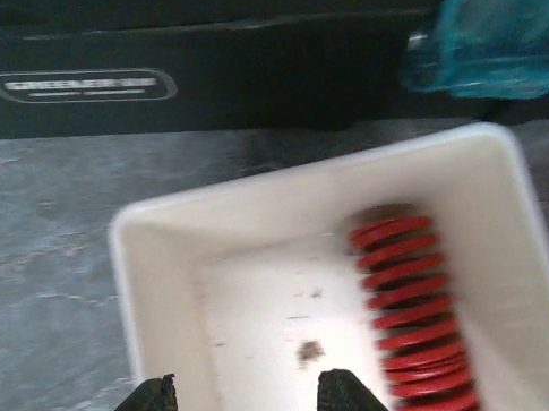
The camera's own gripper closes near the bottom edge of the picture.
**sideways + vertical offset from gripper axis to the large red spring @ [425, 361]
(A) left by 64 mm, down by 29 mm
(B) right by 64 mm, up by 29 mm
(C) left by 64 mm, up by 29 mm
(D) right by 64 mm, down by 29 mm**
D

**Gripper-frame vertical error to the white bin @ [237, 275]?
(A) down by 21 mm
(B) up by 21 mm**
A

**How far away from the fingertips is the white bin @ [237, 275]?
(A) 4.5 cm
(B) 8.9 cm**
B

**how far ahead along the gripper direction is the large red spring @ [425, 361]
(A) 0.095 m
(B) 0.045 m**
B

